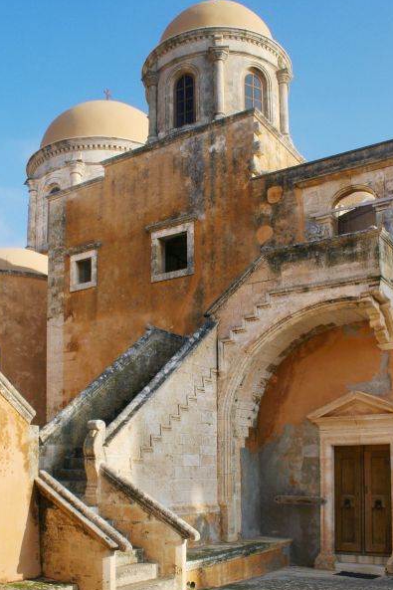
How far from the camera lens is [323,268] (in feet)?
39.2

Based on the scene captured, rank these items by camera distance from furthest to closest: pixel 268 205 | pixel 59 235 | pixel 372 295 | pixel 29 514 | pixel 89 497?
pixel 59 235, pixel 268 205, pixel 372 295, pixel 89 497, pixel 29 514

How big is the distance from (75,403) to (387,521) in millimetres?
5641

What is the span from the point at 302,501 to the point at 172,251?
22.9 feet

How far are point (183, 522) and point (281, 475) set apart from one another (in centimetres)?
473

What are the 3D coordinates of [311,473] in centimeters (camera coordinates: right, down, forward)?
(210, 324, 1294)

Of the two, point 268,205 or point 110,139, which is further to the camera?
point 110,139

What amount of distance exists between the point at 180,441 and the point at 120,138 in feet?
64.8

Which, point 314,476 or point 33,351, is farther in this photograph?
point 33,351

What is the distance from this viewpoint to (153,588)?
27.9 feet

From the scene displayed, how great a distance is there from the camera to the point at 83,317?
17.0 metres

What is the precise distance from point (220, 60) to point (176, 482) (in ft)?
38.5

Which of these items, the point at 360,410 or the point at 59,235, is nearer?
the point at 360,410

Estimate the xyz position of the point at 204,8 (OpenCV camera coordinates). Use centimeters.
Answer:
(22, -791, 1996)

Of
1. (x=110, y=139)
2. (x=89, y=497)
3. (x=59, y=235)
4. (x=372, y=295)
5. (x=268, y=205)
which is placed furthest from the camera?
(x=110, y=139)

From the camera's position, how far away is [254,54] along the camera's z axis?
1949 centimetres

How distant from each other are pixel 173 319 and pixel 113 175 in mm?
4175

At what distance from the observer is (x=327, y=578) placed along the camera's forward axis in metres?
11.3

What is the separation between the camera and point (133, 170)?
16775 mm

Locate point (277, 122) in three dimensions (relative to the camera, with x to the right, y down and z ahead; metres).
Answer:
(2.20, -4.70, 19.68)

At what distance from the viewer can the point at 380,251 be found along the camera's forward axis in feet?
37.5

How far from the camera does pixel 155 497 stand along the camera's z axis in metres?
10.8

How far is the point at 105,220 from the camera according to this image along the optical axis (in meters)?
17.1
